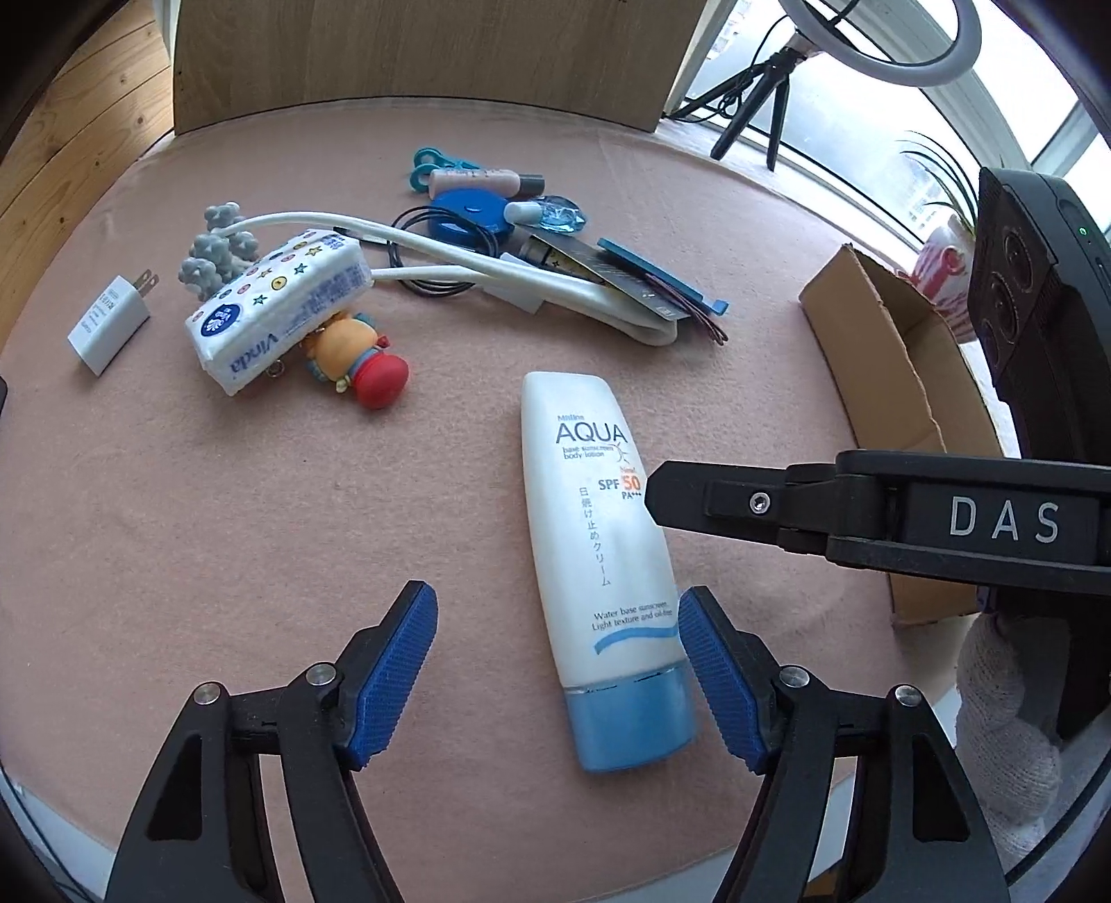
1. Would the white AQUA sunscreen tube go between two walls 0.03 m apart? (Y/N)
N.
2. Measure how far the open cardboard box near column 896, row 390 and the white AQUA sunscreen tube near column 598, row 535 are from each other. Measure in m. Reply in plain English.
My estimate is 0.208 m.
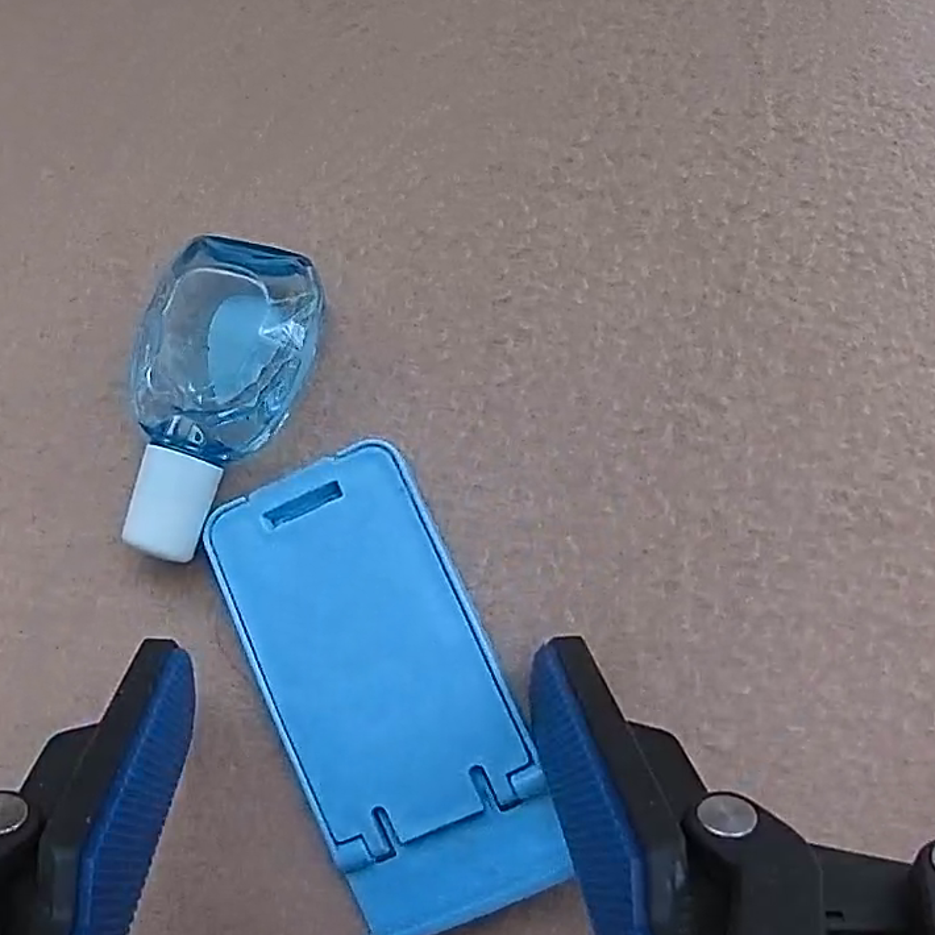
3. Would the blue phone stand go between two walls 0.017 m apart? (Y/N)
N.
